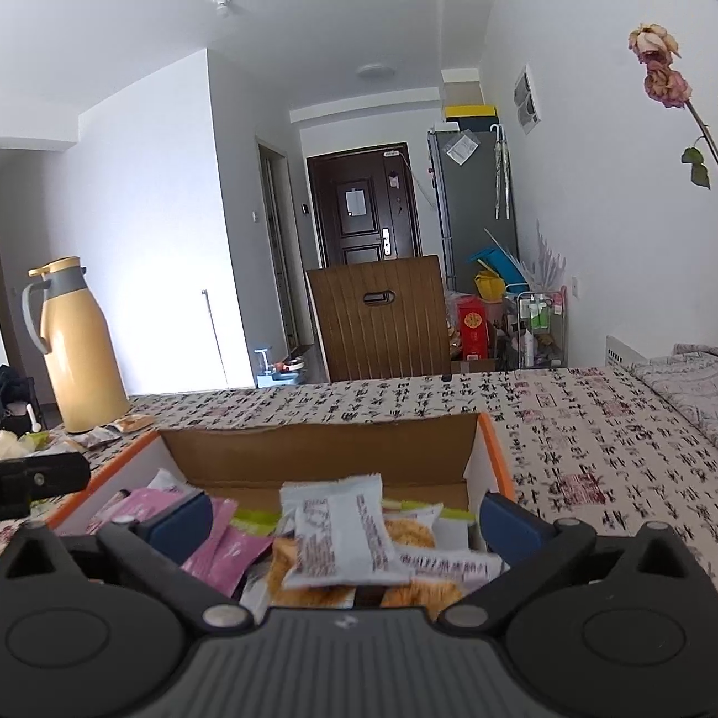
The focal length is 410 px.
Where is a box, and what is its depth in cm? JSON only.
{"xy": [470, 307], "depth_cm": 180.5}
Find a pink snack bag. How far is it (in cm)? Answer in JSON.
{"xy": [237, 552], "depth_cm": 25.3}
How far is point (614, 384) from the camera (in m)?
0.514
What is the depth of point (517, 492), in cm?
33.4
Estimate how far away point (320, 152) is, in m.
4.120
